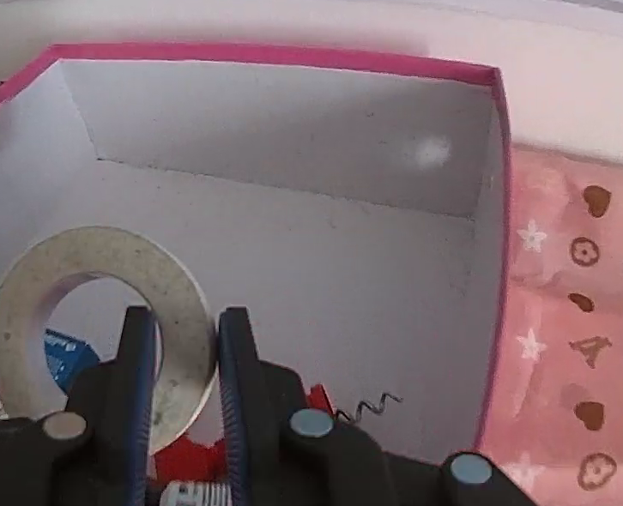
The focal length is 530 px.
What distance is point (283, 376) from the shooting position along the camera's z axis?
0.10m

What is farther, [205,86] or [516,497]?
[205,86]

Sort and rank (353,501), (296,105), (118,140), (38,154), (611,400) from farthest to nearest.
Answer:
1. (118,140)
2. (38,154)
3. (296,105)
4. (611,400)
5. (353,501)

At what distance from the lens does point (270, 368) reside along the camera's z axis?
0.10 meters

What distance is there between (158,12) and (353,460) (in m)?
0.33

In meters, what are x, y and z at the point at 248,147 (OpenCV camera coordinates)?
(-0.040, -0.068, 0.334)

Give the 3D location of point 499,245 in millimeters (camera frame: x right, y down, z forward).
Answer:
(71, -1, 190)

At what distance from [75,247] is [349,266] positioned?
20.4 cm

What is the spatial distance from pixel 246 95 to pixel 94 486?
0.27 m

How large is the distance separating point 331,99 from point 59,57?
7.53 inches

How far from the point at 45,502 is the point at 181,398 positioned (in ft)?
0.18

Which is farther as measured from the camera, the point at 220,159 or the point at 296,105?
the point at 220,159

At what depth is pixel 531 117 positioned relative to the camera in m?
0.29

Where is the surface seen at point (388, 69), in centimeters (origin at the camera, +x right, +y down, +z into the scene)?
(4.3, -9.4, 26.6)

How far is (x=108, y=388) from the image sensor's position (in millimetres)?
87

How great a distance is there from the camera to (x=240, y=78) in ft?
0.97

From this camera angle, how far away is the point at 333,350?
0.883 ft

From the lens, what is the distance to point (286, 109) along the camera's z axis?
0.994 ft

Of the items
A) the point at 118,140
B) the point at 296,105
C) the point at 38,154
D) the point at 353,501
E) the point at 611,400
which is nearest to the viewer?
the point at 353,501

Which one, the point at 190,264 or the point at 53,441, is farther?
the point at 190,264

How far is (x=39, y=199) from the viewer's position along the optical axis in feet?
1.10

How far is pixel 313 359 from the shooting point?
0.874ft
